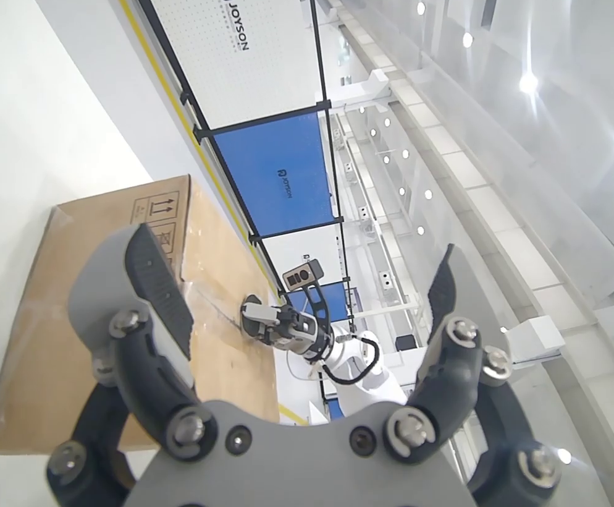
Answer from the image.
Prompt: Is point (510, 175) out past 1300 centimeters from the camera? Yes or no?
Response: no

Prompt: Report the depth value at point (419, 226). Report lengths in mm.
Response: 8438 millimeters

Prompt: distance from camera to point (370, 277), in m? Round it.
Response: 7.70 meters

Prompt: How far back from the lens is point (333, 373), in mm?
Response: 505 millimeters

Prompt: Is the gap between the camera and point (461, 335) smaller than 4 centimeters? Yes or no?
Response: no

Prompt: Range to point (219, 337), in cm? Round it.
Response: 32 centimeters

